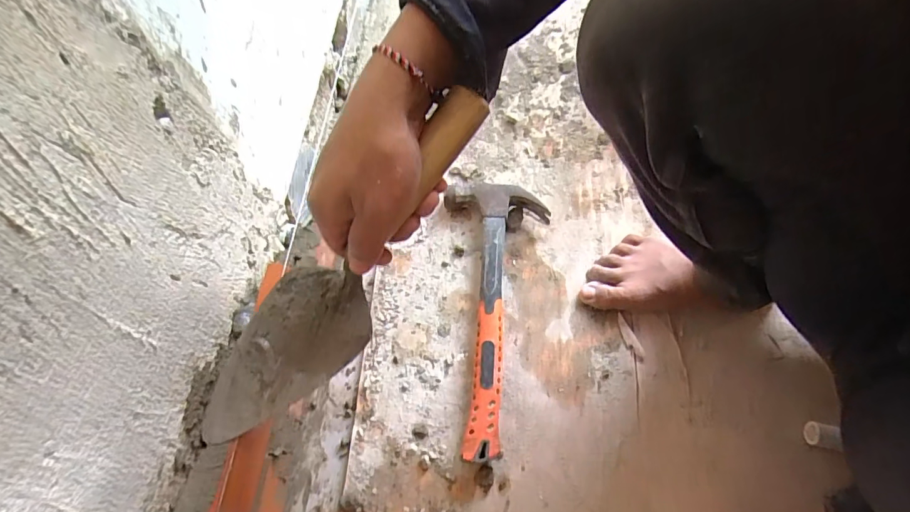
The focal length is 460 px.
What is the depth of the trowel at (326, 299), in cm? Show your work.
Edge pixels: (487, 111), (203, 425)
Real span across the view ≈ 31.0 cm
Span in pixels = √((487 - 203)² + (425 - 111)²) = 423 px
Distance = focal length × real span / span in pixels = 460 × 31.0 / 423 = 33.7 cm
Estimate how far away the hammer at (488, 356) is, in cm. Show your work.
Edge pixels: (480, 182), (497, 459)
Real span across the view ≈ 30.9 cm
Span in pixels = √((497 - 480)² + (459 - 182)²) = 278 px
Distance = focal length × real span / span in pixels = 460 × 30.9 / 278 = 51.1 cm
